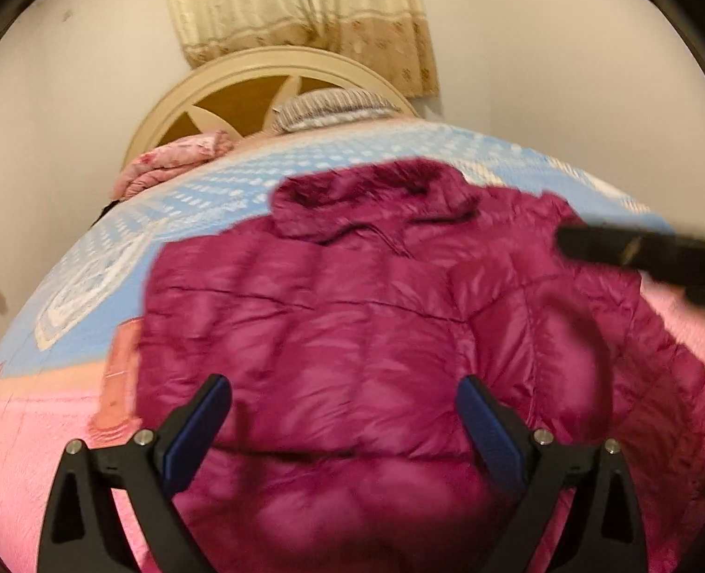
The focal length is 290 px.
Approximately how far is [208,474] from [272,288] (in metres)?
0.120

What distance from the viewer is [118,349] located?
0.723 ft

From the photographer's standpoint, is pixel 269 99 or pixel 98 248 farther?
pixel 269 99

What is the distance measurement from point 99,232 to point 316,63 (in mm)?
1374

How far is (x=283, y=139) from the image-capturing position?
3.496 feet

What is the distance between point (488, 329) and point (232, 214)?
43.7 centimetres

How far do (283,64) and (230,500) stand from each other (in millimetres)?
1754

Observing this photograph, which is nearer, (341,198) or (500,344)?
(500,344)

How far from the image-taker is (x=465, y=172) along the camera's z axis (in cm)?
47.1

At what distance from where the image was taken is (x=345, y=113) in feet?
3.916

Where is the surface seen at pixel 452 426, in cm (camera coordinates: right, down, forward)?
(4.8, 6.6, 11.9)

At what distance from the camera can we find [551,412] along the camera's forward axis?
11.2 cm

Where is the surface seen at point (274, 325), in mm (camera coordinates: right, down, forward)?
(-46, 23, 162)

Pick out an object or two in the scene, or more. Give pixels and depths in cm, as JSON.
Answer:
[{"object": "magenta puffer jacket", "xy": [349, 314], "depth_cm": 16.5}, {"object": "curved headboard", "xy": [238, 95], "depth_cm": 123.7}, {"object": "pink folded blanket", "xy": [172, 165], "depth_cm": 93.7}, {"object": "striped pillow", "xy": [331, 107], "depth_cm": 119.0}]

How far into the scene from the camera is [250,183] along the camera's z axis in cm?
58.6

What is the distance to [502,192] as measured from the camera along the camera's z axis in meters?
0.335

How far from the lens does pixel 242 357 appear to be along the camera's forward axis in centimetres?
15.0

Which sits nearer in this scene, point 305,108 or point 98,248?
point 98,248
